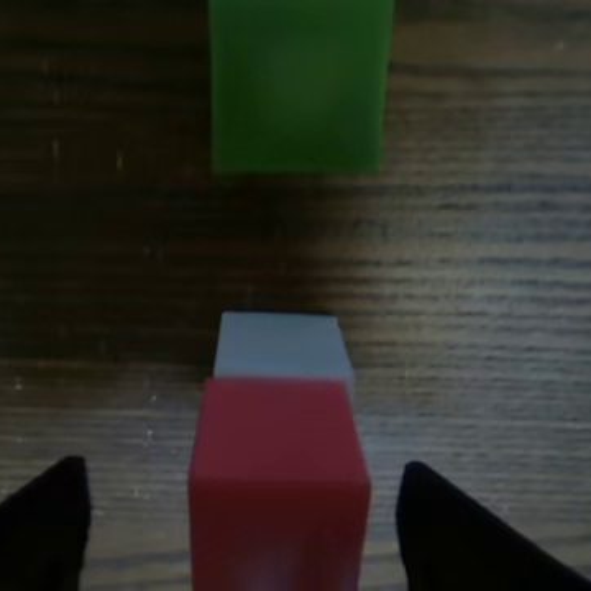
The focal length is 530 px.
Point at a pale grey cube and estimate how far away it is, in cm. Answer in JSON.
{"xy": [283, 348], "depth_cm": 10.6}
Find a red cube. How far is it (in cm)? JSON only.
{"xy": [274, 483], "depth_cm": 7.2}
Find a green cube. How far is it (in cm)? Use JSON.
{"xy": [301, 82], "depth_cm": 7.7}
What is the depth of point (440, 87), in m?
0.101
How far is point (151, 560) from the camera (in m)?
0.150
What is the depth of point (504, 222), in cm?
11.0
